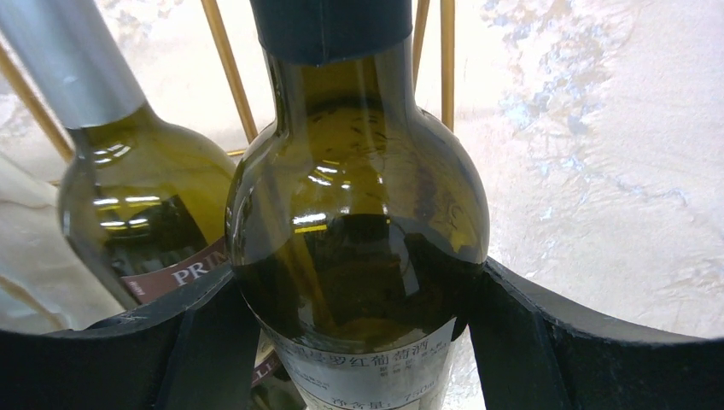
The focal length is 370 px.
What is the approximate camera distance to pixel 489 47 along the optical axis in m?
0.328

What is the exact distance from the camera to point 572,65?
321 mm

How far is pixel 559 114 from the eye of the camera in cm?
31.6

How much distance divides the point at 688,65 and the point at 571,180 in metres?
0.146

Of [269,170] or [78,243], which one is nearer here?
[269,170]

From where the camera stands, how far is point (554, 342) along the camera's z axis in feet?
0.238

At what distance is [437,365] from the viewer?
111 millimetres

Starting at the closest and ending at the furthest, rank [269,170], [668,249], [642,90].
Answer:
[269,170] < [668,249] < [642,90]

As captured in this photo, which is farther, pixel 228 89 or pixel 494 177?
pixel 228 89

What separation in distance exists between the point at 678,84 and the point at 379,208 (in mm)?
369

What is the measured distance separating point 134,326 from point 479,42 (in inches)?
13.51

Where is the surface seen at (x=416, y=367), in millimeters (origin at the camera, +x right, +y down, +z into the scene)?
(13, 43, 102)

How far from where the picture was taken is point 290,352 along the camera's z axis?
0.101 m

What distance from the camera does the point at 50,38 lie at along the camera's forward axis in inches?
4.45

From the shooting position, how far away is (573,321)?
7.3 centimetres

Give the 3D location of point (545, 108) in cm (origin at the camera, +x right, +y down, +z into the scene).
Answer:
(15.2, -8.7, 31.7)

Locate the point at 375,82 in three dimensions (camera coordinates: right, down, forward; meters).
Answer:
(0.001, -0.024, 0.069)

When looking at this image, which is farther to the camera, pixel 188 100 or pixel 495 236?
pixel 188 100

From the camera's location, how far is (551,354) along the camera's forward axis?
0.073m

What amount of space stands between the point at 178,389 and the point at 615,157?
0.348 metres

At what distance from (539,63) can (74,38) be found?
12.90 inches

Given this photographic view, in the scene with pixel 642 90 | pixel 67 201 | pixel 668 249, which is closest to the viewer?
pixel 67 201

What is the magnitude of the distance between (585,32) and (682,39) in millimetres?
82
